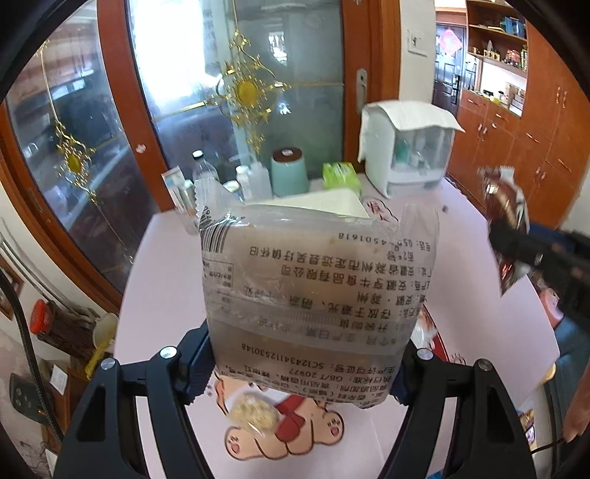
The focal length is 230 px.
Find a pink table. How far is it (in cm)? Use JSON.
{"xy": [166, 265], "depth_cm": 54.7}
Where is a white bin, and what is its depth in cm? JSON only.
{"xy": [317, 203], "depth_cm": 56.7}
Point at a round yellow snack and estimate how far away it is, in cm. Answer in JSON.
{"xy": [254, 413], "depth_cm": 28.8}
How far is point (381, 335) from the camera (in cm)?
6.4
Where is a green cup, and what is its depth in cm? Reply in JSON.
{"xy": [290, 173], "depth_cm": 61.9}
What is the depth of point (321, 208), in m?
0.58
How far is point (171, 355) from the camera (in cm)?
7.0
